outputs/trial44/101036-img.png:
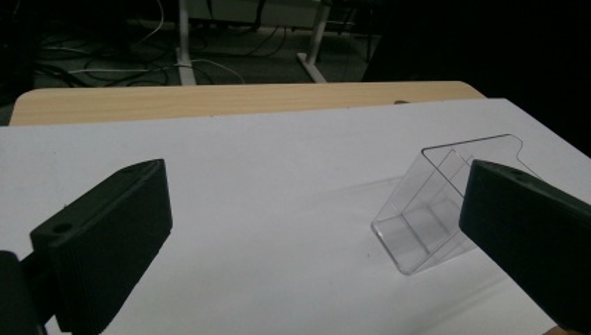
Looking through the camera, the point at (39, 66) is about 1346 millimeters away.
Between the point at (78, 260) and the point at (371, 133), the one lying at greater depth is the point at (371, 133).
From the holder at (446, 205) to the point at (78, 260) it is 223 millimeters.
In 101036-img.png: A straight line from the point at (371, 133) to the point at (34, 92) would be 424 millimeters long.
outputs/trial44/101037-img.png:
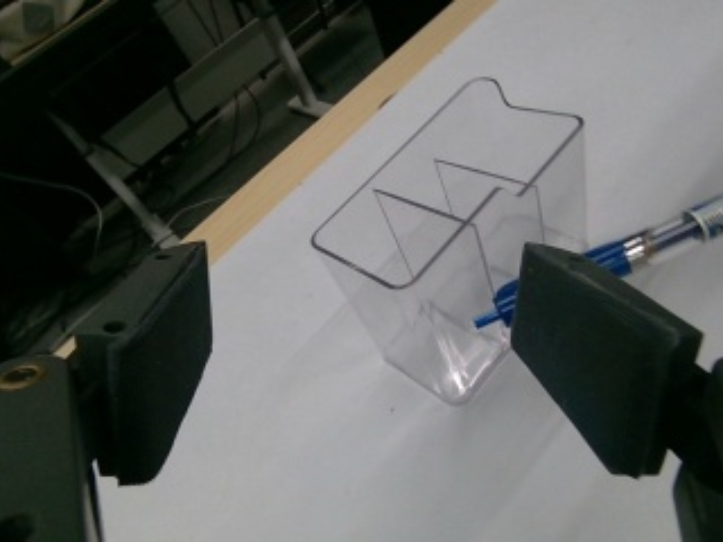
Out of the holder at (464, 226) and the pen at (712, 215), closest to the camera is the pen.
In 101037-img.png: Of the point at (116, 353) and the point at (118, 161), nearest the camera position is the point at (116, 353).
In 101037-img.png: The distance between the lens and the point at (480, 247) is 207 millimeters.
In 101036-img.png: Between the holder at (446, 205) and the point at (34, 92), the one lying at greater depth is the point at (34, 92).
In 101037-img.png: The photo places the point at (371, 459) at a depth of 255 millimeters.
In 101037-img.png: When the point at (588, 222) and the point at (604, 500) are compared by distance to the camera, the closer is the point at (604, 500).
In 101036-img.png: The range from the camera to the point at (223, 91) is 448 millimeters.
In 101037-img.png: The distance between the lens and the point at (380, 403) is 274 millimeters.
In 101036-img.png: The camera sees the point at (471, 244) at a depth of 307 millimeters.
